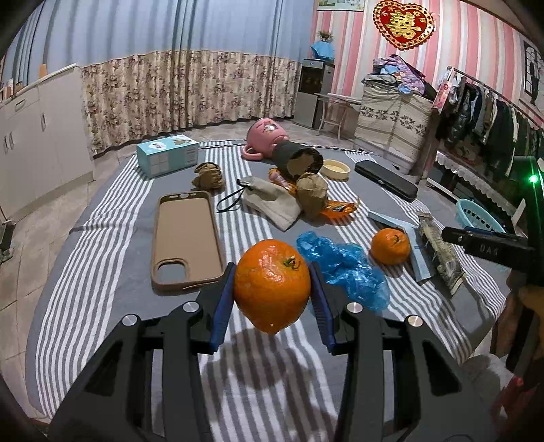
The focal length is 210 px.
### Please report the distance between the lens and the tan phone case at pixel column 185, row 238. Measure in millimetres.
Around 222 millimetres.

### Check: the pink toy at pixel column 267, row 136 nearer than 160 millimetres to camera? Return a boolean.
false

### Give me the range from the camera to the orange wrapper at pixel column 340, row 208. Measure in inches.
It's about 11.4 inches away.

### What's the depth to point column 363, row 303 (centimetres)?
Close to 15.5 centimetres.

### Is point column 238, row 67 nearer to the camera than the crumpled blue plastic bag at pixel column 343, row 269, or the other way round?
Looks like the crumpled blue plastic bag at pixel column 343, row 269.

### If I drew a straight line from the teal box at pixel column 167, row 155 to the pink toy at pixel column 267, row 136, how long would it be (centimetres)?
Roughly 19.7 centimetres.

